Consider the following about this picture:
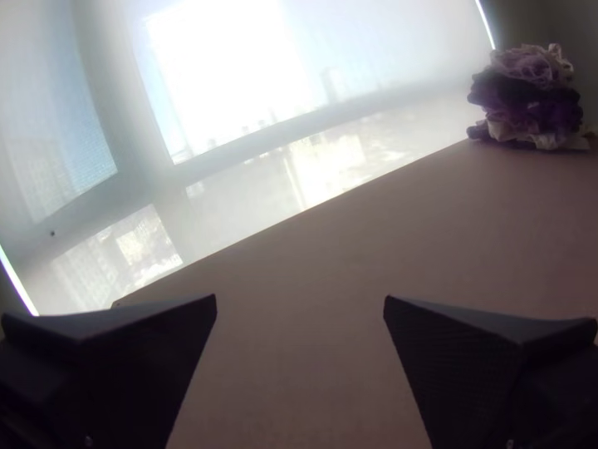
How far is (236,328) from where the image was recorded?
300 mm

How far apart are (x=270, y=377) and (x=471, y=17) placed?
4.287 ft

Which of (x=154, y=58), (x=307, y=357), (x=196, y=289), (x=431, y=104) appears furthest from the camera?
(x=431, y=104)

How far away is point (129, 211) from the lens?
0.60m

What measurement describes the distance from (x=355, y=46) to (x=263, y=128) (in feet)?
1.14

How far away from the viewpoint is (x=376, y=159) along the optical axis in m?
0.77

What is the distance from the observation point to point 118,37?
18.77 inches

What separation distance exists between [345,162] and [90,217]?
0.67 metres

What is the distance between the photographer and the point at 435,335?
0.07 m

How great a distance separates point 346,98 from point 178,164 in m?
0.46

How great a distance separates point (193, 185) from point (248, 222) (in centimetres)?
16.4

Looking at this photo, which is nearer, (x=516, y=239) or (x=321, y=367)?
(x=321, y=367)

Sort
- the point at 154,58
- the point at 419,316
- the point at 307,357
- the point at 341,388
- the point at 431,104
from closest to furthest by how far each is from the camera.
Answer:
the point at 419,316 → the point at 341,388 → the point at 307,357 → the point at 154,58 → the point at 431,104

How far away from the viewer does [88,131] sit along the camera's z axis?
51.9 centimetres

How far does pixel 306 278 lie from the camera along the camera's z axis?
0.35 m

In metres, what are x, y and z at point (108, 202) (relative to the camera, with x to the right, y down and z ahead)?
(-0.457, -0.055, 0.578)

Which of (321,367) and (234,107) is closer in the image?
(321,367)

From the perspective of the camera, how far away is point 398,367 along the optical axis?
0.628ft

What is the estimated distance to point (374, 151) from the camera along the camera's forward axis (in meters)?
0.76

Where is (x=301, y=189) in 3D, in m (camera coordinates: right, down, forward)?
(0.005, -0.089, 0.723)

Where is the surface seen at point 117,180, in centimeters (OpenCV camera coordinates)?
(-42.7, -10.7, 57.4)

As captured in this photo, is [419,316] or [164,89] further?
[164,89]

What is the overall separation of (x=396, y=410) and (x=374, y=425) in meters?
0.02
